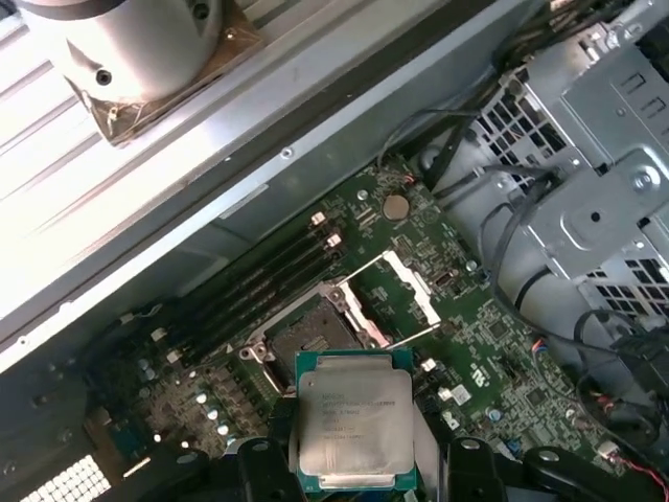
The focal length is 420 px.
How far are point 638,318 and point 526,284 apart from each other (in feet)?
0.259

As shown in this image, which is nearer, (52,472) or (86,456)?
(52,472)

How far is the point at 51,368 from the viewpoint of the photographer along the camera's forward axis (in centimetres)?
25.1

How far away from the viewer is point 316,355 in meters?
0.161

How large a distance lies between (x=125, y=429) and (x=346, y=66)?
344mm

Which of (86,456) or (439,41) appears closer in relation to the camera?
(439,41)

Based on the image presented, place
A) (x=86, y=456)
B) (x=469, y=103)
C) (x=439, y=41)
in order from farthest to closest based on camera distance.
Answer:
(x=469, y=103) > (x=86, y=456) > (x=439, y=41)

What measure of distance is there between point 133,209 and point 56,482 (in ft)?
0.673

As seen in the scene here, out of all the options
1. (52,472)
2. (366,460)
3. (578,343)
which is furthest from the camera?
(578,343)

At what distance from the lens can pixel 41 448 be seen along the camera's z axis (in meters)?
0.234

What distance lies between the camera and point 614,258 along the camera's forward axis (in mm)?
282

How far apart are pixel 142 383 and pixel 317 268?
0.163 metres

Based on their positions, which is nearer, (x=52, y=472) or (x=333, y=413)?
(x=333, y=413)

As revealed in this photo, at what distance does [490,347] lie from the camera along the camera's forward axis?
0.318 m

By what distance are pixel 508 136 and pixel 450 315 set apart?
13.9 cm

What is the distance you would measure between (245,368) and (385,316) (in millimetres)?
115

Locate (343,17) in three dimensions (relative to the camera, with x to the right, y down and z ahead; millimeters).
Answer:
(10, -208, 359)

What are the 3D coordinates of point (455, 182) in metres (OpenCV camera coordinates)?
(0.102, -0.061, 0.344)

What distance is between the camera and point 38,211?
0.354 m

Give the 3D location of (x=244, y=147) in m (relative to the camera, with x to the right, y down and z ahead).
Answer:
(-0.038, -0.046, 0.177)

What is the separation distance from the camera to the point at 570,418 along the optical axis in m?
0.314

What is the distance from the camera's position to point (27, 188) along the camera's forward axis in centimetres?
35.6

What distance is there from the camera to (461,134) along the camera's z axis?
33.3 centimetres
